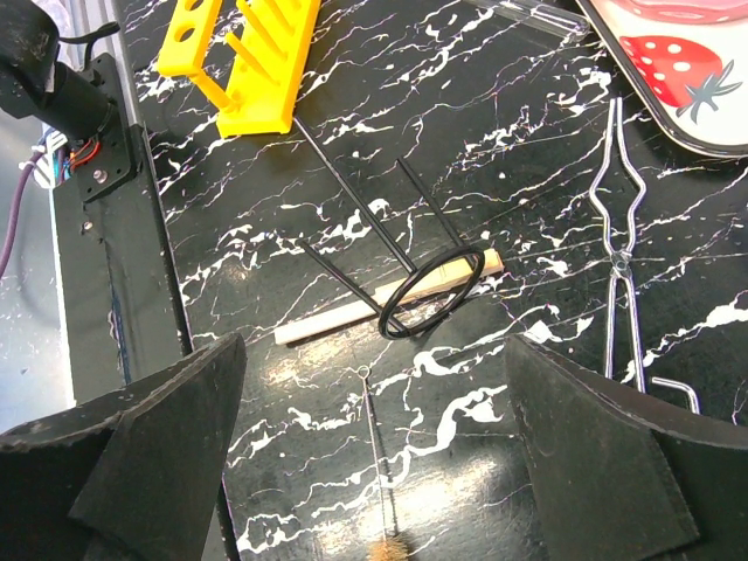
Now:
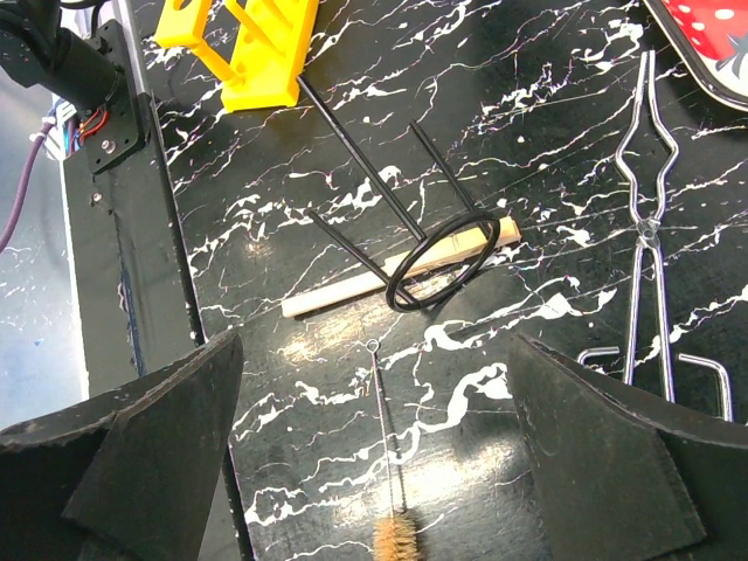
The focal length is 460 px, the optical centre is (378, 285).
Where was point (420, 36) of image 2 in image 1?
[406, 77]
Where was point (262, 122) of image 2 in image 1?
[254, 154]
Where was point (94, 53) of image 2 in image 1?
[87, 85]
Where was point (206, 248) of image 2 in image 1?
[198, 276]
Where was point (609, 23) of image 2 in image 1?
[580, 71]
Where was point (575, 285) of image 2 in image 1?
[555, 313]
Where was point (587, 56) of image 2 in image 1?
[561, 100]
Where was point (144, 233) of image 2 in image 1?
[135, 261]
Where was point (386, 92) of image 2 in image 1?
[374, 129]
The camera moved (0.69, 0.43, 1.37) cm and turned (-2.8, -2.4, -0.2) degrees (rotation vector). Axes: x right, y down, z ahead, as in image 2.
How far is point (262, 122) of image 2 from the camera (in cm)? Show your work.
Same point in image 1: (254, 154)
Lens distortion: small
Corrected for the turn = (254, 154) rotated by (2.8, 2.4, 0.2) degrees = (273, 130)
Parallax in x = 273 − 262 = 11 px
Pixels from centre = 273 − 378 = -105 px
Depth = (focal length × move right − pixels from centre × move ahead) ÷ parallax = (460 × 0.69 − (-105) × 1.37) ÷ 11 = (317.4 − (-143.85)) ÷ 11 = 461.25 ÷ 11 = 41.9 cm
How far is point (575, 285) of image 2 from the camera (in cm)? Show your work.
Same point in image 1: (555, 313)
Lens distortion: small
Corrected for the turn = (555, 313) rotated by (2.8, 2.4, 0.2) degrees = (577, 291)
Parallax in y = 291 − 285 = 6 px, too small to triangulate
Estimated depth ≈ 28.2 cm
